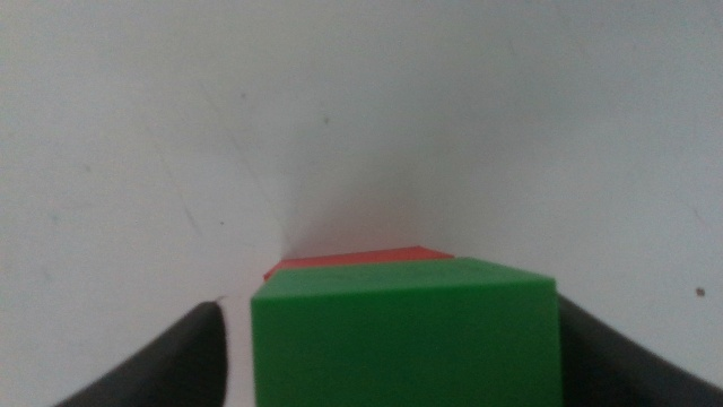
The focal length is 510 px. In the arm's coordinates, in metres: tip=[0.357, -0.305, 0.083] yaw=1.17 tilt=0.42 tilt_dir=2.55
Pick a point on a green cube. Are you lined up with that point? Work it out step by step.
Green cube: at (401, 334)
Where the gripper would land: (383, 329)
Offset right in the picture ≈ 0.000 m
Offset up in the picture ≈ 0.006 m
Picture right, in the arm's axes = (cos(yaw), sin(yaw)) = (cos(1.17), sin(1.17)) = (0.390, 0.921)
Picture up, in the arm's axes = (-sin(yaw), cos(yaw)) = (-0.921, 0.390)
Move = offset right * picture right + offset up * picture up = 0.000 * (0.390, 0.921) + 0.006 * (-0.921, 0.390) = (-0.006, 0.002) m
Goal = tip + move = (0.357, -0.305) + (-0.006, 0.002) = (0.351, -0.303) m
Distance to move = sqrt((-0.006)^2 + 0.002^2) = 0.006 m
Lined up (within 0.02 m)? 0.006 < 0.02, so yes
